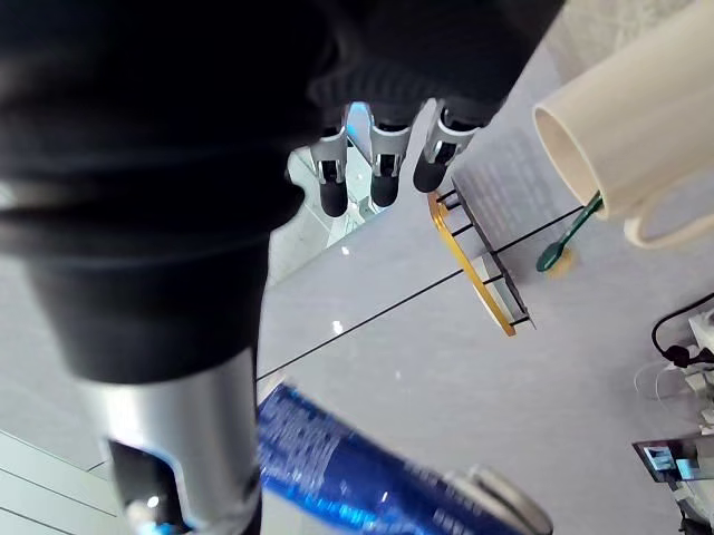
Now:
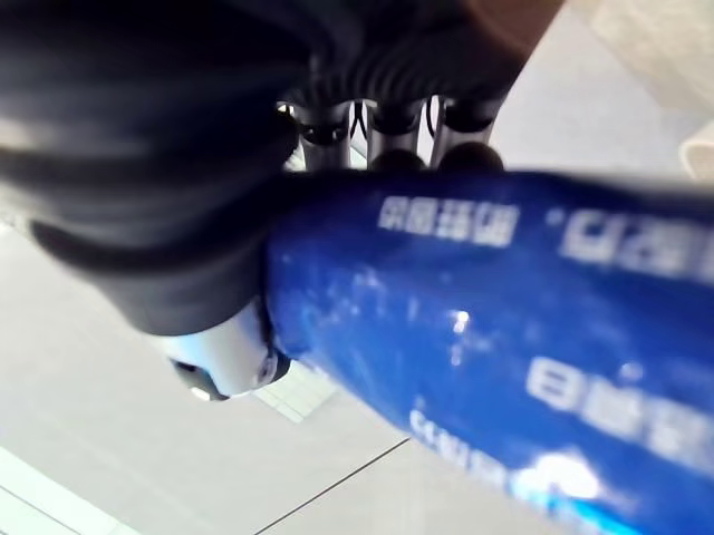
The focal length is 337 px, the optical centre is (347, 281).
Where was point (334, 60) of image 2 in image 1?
on the gripper
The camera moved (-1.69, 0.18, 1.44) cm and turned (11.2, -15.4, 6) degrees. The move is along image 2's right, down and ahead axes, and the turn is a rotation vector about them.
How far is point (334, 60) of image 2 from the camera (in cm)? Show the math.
In image 1: it moves with the camera, so can't triangulate
Estimated depth ≈ 6.0 cm
